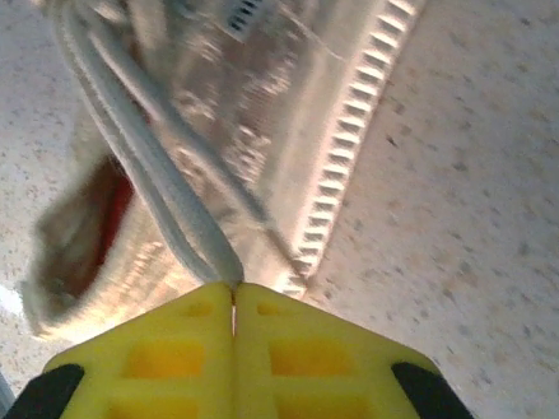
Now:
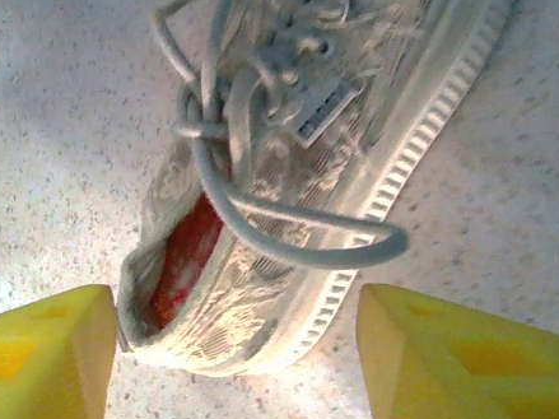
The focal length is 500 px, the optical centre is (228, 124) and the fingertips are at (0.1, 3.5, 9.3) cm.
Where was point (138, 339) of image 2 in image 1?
[50, 317]
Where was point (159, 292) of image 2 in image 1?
[101, 254]
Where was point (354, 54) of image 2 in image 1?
out of view
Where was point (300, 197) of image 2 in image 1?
[241, 108]
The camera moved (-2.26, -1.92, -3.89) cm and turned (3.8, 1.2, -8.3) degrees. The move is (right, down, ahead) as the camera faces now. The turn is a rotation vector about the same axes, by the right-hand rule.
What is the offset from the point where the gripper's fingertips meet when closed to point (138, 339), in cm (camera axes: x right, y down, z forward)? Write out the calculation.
In image 1: (50, 317)
Lens distortion: small
Without the rotation = (50, 317) rotated by (-3.8, -1.2, 8.3) degrees = (4, 328)
Disparity in x = 4 - 138 = -134 px
Pixels from centre = 4 - 228 = -224 px
Depth = (focal length × move right - pixels from centre × move ahead) / disparity = (500 × (-2.26) - (-224) × (-3.89)) / (-134) = (-1130 - 871.36) / (-134) = -2001.36 / (-134) = 14.9 cm
Right of the camera = (x - centre x) × depth / focal length = (138 - 228) × 14.9 / 500 = -2.7 cm
Down from the camera = (y - centre y) × depth / focal length = (339 - 124) × 14.9 / 500 = 6.4 cm
Offset = (right, down, depth) - fingertips = (-2.7, 6.4, 14.9) - (0.1, 3.5, 9.3) = (-2.8, 2.9, 5.6) cm
Is that point where the fingertips would close? no
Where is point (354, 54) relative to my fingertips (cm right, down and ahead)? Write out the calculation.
In image 1: out of view, so can't triangulate
Depth ≈ 16.6 cm
Right of the camera = (x - centre x) × depth / focal length = (354 - 228) × 16.6 / 500 = 4.2 cm
Down from the camera = (y - centre y) × depth / focal length = (54 - 124) × 16.6 / 500 = -2.3 cm
Offset = (right, down, depth) - fingertips = (4.2, -2.3, 16.6) - (0.1, 3.5, 9.3) = (4.1, -5.8, 7.3) cm
Is that point where the fingertips would close? no
